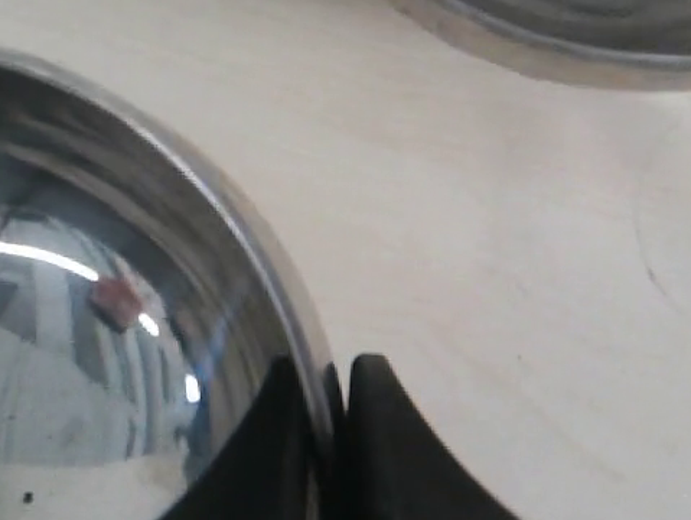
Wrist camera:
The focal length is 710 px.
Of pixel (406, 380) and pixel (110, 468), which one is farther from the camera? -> pixel (406, 380)
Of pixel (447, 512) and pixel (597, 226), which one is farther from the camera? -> pixel (597, 226)
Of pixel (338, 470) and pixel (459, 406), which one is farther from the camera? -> pixel (459, 406)
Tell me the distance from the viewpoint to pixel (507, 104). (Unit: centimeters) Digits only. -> 17.4
